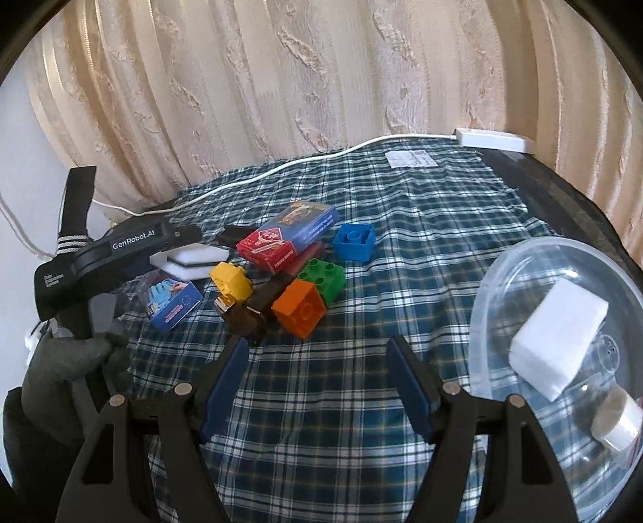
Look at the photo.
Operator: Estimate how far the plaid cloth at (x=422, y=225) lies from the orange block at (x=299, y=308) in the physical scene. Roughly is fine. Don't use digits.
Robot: one hundred sixty-one millimetres
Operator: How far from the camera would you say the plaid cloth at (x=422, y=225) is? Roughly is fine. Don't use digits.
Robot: two hundred forty-one millimetres
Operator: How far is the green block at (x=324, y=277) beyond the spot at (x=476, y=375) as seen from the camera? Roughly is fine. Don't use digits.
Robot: ninety-six millimetres
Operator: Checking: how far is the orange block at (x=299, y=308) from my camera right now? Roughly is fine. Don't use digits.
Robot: one hundred seventy-one millimetres
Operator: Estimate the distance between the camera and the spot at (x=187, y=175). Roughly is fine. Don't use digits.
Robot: five hundred two millimetres
